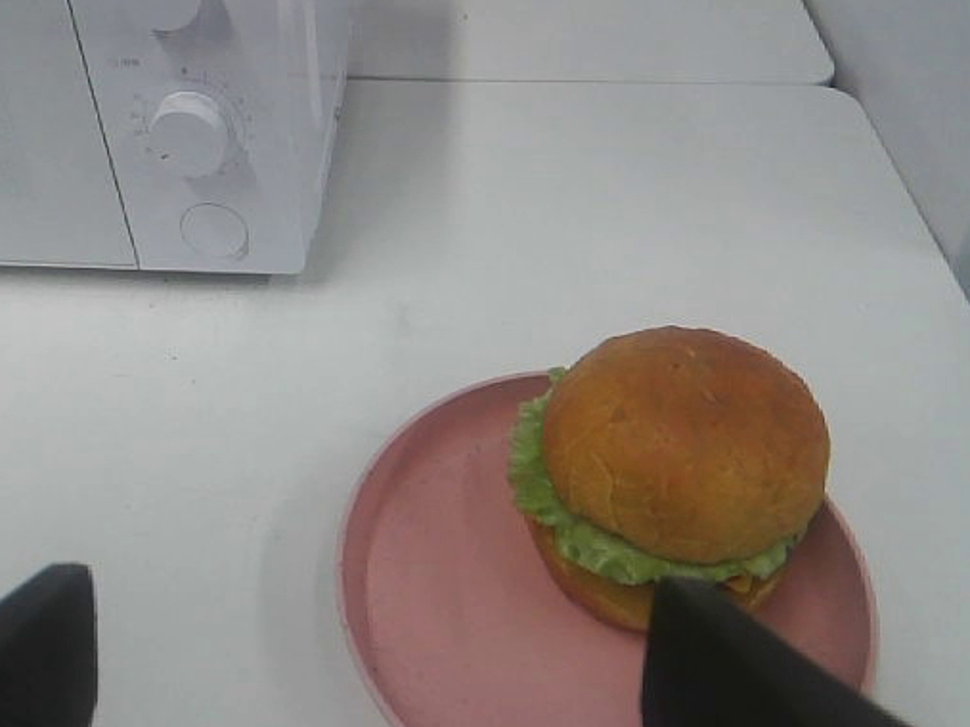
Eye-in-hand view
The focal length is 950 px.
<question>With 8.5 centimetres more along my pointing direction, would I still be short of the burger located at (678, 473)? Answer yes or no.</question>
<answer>yes</answer>
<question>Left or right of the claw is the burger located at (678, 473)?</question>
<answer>right</answer>
